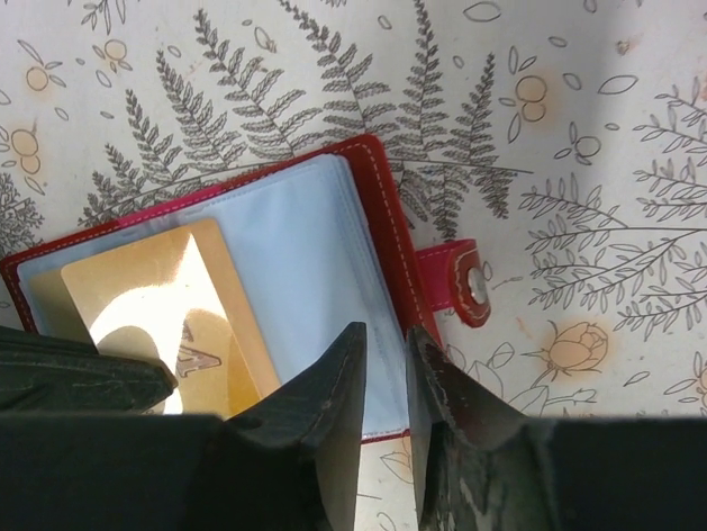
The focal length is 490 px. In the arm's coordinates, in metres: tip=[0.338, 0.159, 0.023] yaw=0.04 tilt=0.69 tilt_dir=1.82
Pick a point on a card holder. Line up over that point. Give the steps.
Card holder: at (308, 216)
Spot straight below the gripper: (392, 323)
Offset right in the image ≈ -0.027 m
Offset up in the image ≈ 0.036 m
Image right, in the arm's axes = (cos(yaw), sin(yaw)) = (cos(0.04), sin(0.04)) = (0.999, 0.040)
Image up, in the arm's axes = (-sin(yaw), cos(yaw)) = (-0.040, 0.999)
Move = offset right × image right + offset up × image up = -0.027 × (0.999, 0.040) + 0.036 × (-0.040, 0.999) = (-0.028, 0.035) m
Target = tip + move = (0.338, 0.159) + (-0.028, 0.035) = (0.310, 0.194) m
Distance to move = √((-0.028)² + 0.035²) = 0.045 m
Lined up before moving (within 0.02 m)? 0.045 ≥ 0.02, so no
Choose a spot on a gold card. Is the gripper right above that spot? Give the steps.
Gold card: at (156, 291)
Spot straight below the gripper: (392, 323)
Offset right in the image ≈ -0.081 m
Offset up in the image ≈ 0.010 m
Image right, in the arm's axes = (cos(yaw), sin(yaw)) = (cos(0.04), sin(0.04)) = (0.999, 0.040)
Image up, in the arm's axes = (-sin(yaw), cos(yaw)) = (-0.040, 0.999)
Move = offset right × image right + offset up × image up = -0.081 × (0.999, 0.040) + 0.010 × (-0.040, 0.999) = (-0.081, 0.007) m
Target = tip + move = (0.338, 0.159) + (-0.081, 0.007) = (0.257, 0.166) m
Distance to move = √((-0.081)² + 0.007²) = 0.081 m
Lined up (within 0.02 m)? 0.081 ≥ 0.02, so no
